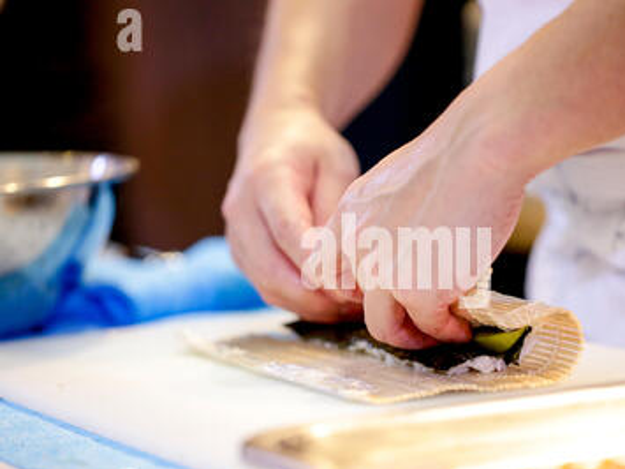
How far is the nori seaweed sheet from me, looking through this camera?
The picture puts the nori seaweed sheet at a depth of 83.0cm.
